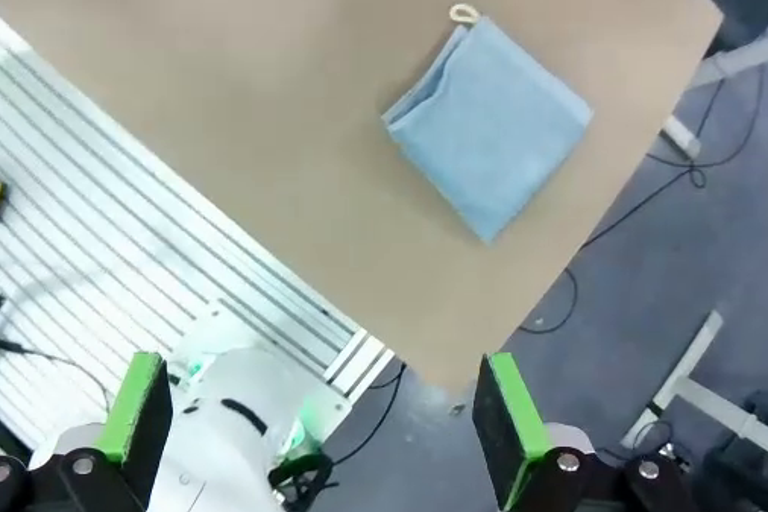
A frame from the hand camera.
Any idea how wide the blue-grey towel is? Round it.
roughly 17 cm
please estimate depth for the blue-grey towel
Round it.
The blue-grey towel sits about 55 cm away.
